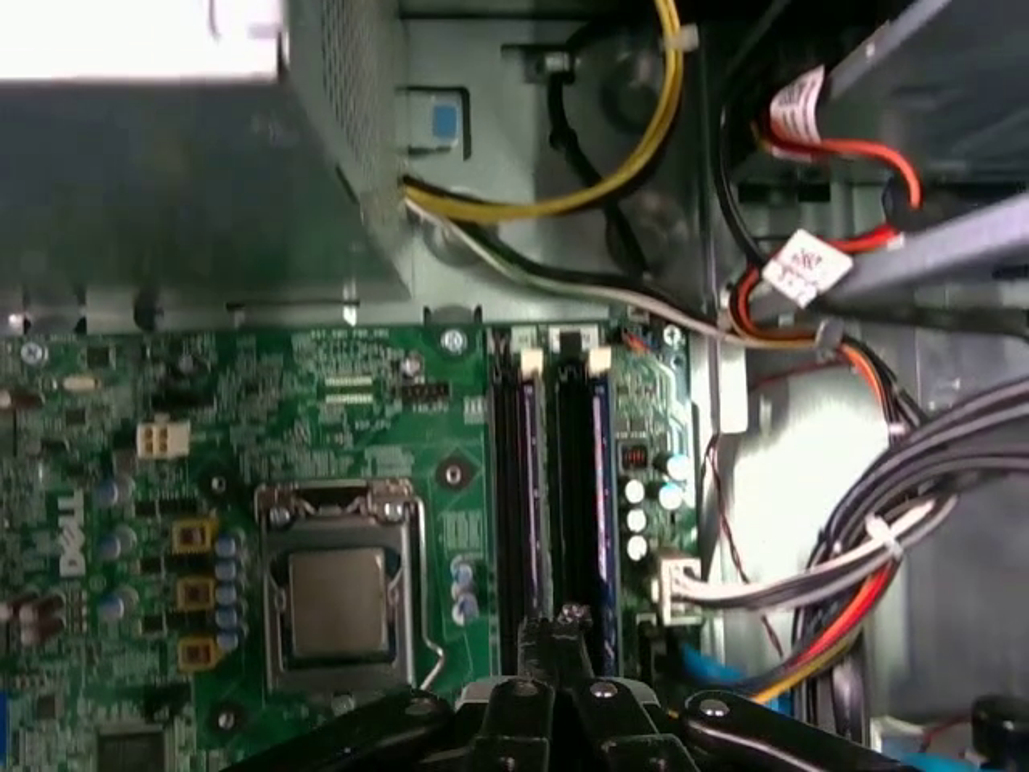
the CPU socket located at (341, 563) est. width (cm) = 4.7
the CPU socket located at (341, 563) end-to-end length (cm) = 6.6
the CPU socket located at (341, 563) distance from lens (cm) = 19.9
